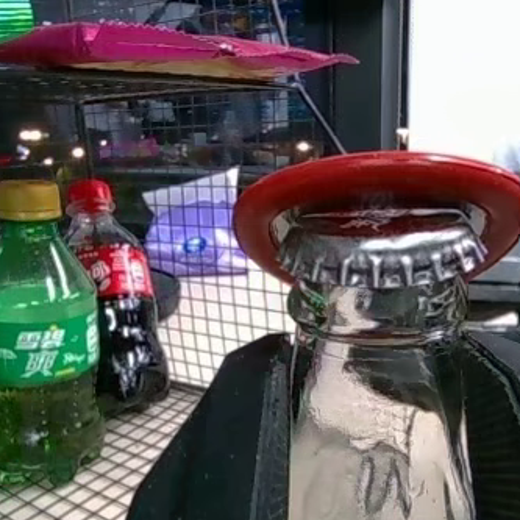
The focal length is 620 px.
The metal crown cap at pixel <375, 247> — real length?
29 millimetres

